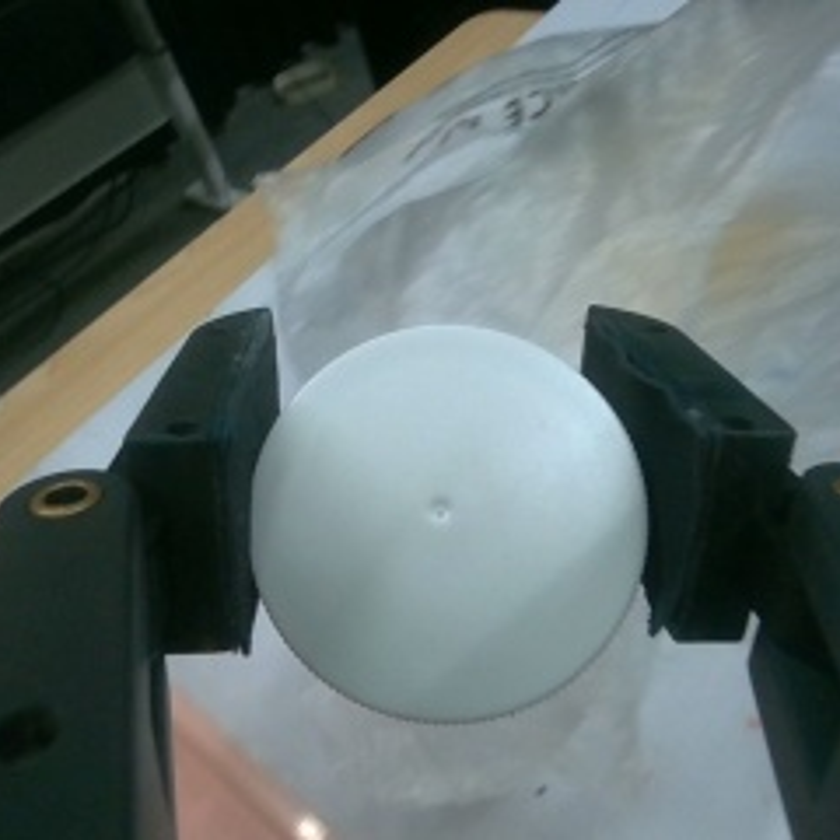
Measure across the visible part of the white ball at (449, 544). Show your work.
Real size ≈ 4.7 cm
Opposite edges: (449, 327), (449, 719)
Size in pixels = 719 − 327 = 392 px
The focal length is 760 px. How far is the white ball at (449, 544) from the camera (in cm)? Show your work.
Distance = focal length × real size ÷ size in pixels = 760 × 4.7 ÷ 392 = 9.1 cm
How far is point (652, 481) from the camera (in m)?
0.093
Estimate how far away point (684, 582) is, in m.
0.086
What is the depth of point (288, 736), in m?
0.246
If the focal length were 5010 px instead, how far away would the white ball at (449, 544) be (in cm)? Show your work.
Distance = focal length × real size ÷ size in pixels = 5010 × 4.7 ÷ 392 = 60.1 cm
